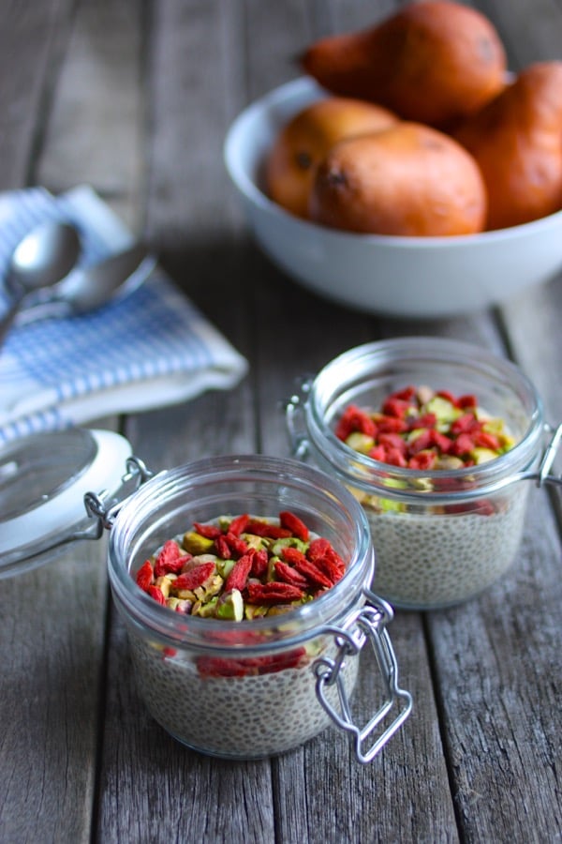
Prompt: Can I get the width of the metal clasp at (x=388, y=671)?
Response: about 2.6 centimetres

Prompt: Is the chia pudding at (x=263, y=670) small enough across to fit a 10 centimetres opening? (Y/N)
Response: Y

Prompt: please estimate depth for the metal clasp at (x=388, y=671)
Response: about 48.2 centimetres

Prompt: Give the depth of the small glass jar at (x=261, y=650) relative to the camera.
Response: about 46.5 centimetres

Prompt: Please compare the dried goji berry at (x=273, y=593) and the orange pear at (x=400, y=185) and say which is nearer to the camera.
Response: the dried goji berry

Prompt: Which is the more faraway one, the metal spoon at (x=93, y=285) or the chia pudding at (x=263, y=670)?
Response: the metal spoon

